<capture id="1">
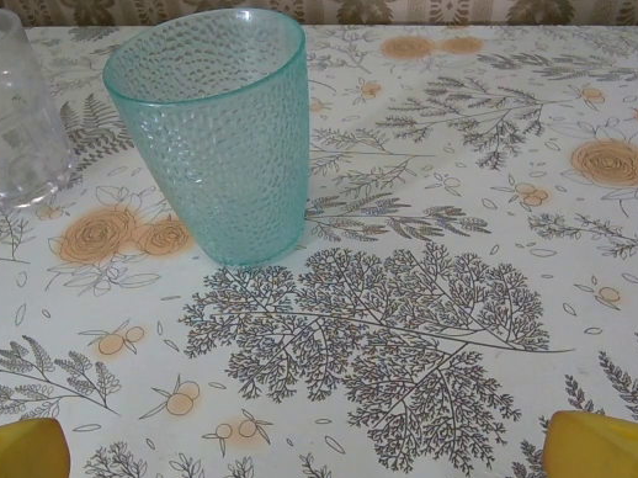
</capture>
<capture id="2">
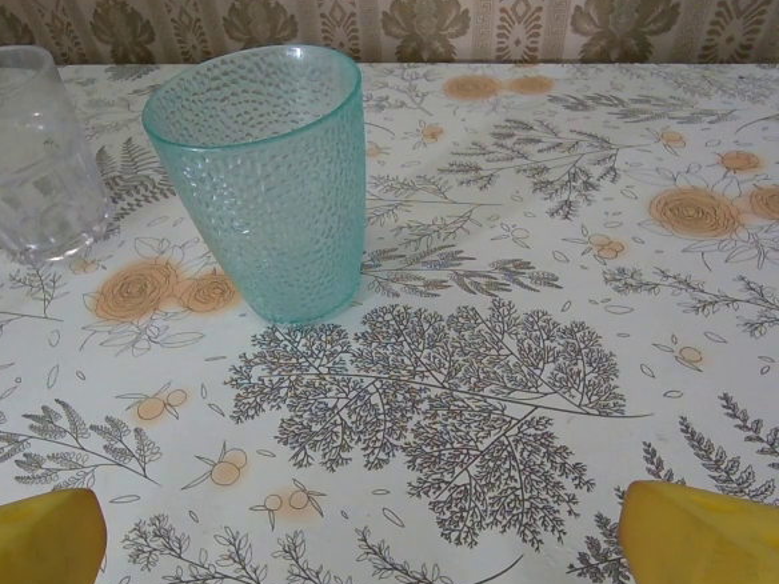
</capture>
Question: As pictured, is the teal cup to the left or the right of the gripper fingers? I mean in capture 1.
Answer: left

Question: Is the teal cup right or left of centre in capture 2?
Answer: left

